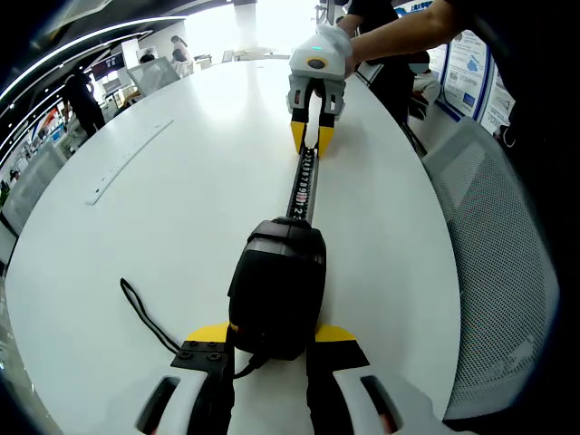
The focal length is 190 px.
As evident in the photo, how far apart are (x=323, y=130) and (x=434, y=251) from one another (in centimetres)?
22.1

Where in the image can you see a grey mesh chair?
(501, 272)

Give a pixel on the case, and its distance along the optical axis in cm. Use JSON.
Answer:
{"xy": [279, 283], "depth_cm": 7.9}

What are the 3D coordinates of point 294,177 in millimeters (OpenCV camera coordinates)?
(19, -65, 235)

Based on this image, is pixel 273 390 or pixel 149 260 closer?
pixel 273 390

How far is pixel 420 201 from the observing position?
226 millimetres

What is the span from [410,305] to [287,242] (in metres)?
0.16

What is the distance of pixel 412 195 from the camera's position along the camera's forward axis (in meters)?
0.23

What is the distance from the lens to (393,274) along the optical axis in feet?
0.55

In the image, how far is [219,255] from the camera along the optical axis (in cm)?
18.2

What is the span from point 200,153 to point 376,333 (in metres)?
0.34

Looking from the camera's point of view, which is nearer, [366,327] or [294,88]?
[366,327]

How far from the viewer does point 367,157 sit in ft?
0.91

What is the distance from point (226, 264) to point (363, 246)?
13.9cm

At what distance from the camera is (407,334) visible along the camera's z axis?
0.436 feet

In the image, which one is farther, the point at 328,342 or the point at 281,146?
the point at 281,146

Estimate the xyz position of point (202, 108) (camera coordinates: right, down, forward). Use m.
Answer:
(-0.207, -0.324, 0.412)

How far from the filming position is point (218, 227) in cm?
19.9

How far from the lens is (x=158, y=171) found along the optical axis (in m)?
0.26
